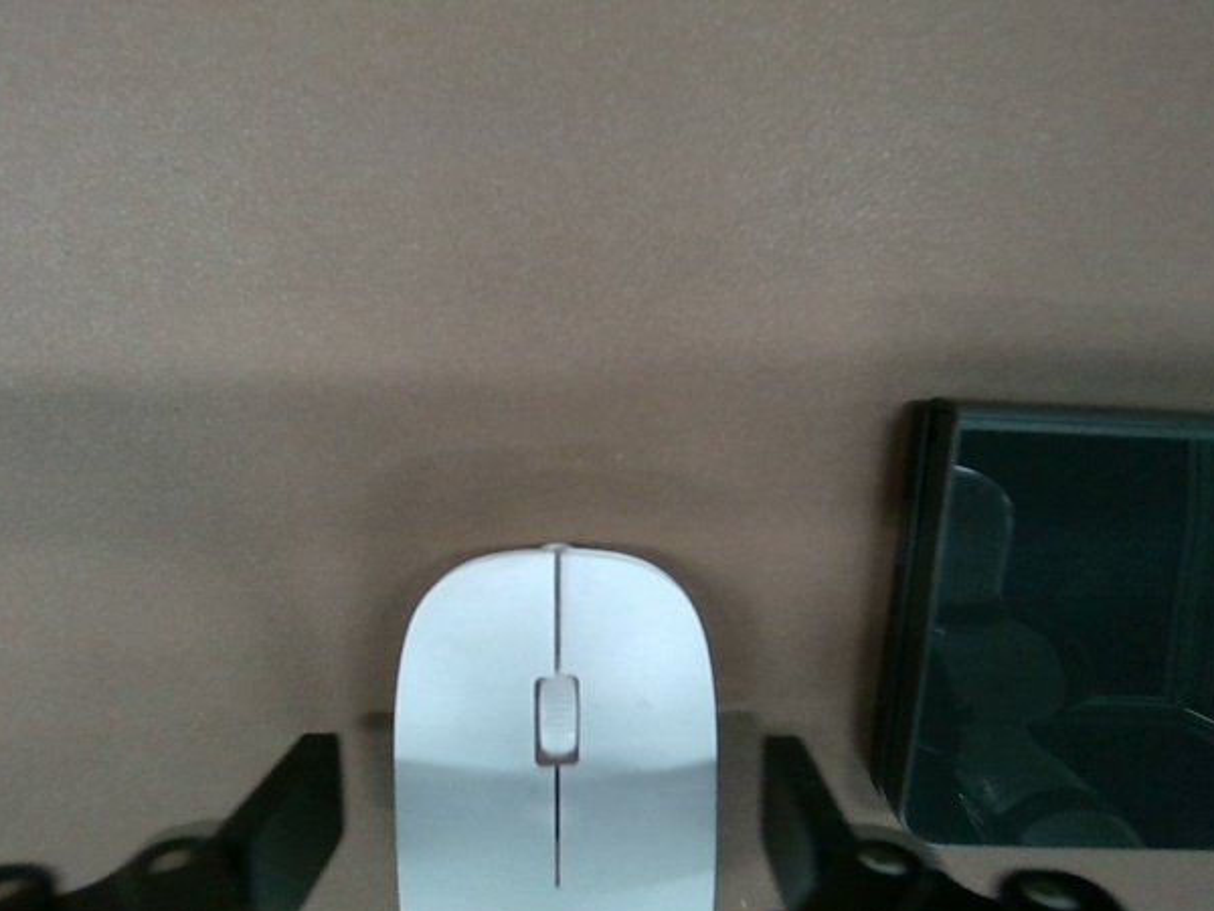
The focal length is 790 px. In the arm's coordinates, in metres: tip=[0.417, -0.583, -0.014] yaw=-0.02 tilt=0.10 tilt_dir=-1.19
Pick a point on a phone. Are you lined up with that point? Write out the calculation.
Phone: at (1065, 618)
Spot straight below the gripper: (552, 791)
Offset right in the image ≈ 0.094 m
Offset up in the image ≈ 0.042 m
Image right, in the arm's axes = (cos(yaw), sin(yaw)) = (cos(-0.02), sin(-0.02)) = (1.000, -0.020)
Image up, in the arm's axes = (-sin(yaw), cos(yaw)) = (0.020, 1.000)
Move = offset right × image right + offset up × image up = 0.094 × (1.000, -0.020) + 0.042 × (0.020, 1.000) = (0.095, 0.040) m
New position = tip + move = (0.417, -0.583) + (0.095, 0.040) = (0.512, -0.543) m
Length of the move = √(0.095² + 0.040²) = 0.103 m
Lined up (within 0.02 m)? 0.103 ≥ 0.02, so no
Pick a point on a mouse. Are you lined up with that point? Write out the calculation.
Mouse: at (555, 782)
Spot straight below the gripper: (552, 791)
Offset right in the image ≈ 0.002 m
Offset up in the image ≈ 0.018 m
Image right, in the arm's axes = (cos(yaw), sin(yaw)) = (cos(-0.02), sin(-0.02)) = (1.000, -0.020)
Image up, in the arm's axes = (-sin(yaw), cos(yaw)) = (0.020, 1.000)
Move = offset right × image right + offset up × image up = 0.002 × (1.000, -0.020) + 0.018 × (0.020, 1.000) = (0.002, 0.018) m
New position = tip + move = (0.417, -0.583) + (0.002, 0.018) = (0.419, -0.565) m
Length of the move = √(0.002² + 0.018²) = 0.018 m
Lined up (within 0.02 m)? 0.018 < 0.02, so yes
